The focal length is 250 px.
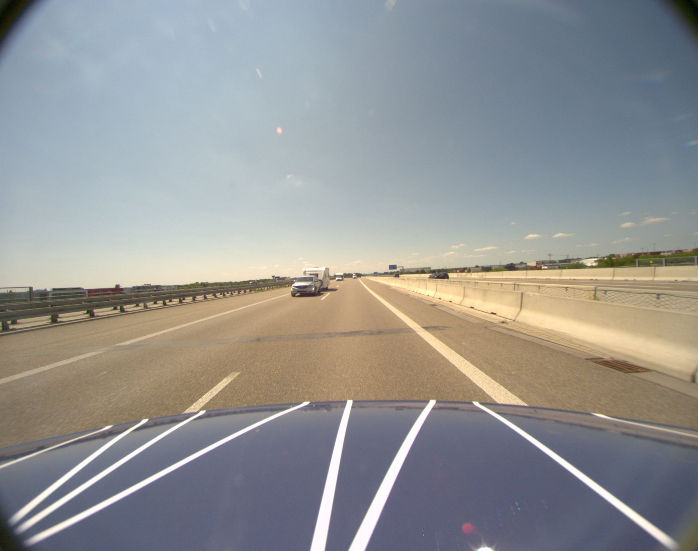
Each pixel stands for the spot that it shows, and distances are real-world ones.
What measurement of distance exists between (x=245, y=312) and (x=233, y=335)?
511cm

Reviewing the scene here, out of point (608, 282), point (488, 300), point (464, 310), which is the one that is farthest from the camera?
point (608, 282)

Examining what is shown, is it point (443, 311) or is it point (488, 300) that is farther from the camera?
point (443, 311)

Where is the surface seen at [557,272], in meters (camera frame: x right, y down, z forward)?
(25.68, -0.75, 30.42)

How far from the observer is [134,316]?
11.8 metres

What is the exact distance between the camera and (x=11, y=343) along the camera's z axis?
7.12m

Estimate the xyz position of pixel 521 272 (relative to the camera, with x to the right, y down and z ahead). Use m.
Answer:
(25.93, -0.83, 37.22)

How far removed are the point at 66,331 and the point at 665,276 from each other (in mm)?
36991

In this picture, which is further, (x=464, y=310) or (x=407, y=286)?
(x=407, y=286)

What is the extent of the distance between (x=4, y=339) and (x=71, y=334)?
1.52m

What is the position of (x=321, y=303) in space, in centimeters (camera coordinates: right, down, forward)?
(-168, 151, 1443)

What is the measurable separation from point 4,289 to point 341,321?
24.4 meters

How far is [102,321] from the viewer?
1040 centimetres

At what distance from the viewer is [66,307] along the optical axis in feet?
38.0

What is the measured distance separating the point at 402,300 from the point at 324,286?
440 inches

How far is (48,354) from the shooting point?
5.93 meters

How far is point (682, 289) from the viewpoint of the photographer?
14.7m

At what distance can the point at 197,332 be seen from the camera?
7.76 metres

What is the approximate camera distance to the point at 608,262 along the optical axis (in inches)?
2875

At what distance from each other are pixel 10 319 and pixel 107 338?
404cm

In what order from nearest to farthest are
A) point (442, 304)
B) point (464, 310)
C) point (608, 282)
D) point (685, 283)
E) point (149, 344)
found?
point (149, 344) → point (464, 310) → point (442, 304) → point (685, 283) → point (608, 282)

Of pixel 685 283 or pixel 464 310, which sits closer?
pixel 464 310

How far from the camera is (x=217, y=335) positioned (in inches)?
280
